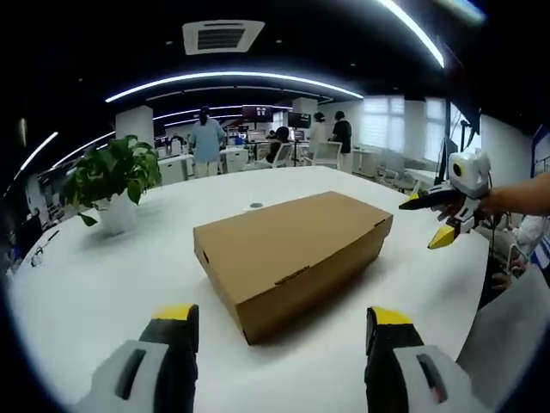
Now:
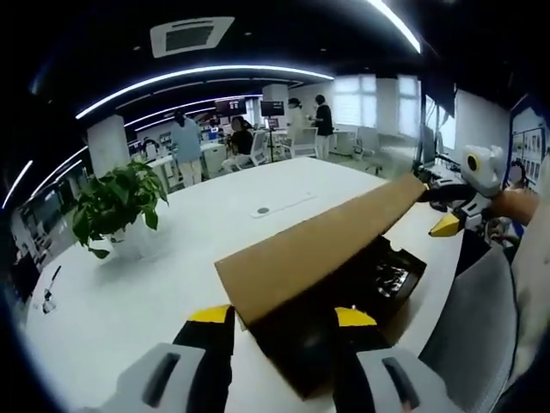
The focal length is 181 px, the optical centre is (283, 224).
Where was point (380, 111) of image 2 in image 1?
[406, 134]
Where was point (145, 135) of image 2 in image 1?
[174, 132]
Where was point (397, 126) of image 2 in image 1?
[422, 151]
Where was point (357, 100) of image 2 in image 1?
[384, 121]
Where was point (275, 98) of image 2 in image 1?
[303, 111]
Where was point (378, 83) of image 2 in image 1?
[406, 105]
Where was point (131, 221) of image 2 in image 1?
[118, 192]
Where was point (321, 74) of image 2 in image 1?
[350, 91]
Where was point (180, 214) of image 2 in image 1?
[177, 201]
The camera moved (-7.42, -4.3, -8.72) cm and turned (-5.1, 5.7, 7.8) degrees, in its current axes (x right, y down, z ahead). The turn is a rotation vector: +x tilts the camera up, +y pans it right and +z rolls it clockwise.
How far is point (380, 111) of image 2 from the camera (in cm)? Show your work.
In image 1: (406, 134)
Lens distortion: too large to triangulate
Depth ≈ 343.5 cm
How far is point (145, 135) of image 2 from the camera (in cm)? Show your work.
In image 1: (174, 132)
Lens distortion: too large to triangulate
Depth ≈ 423.9 cm
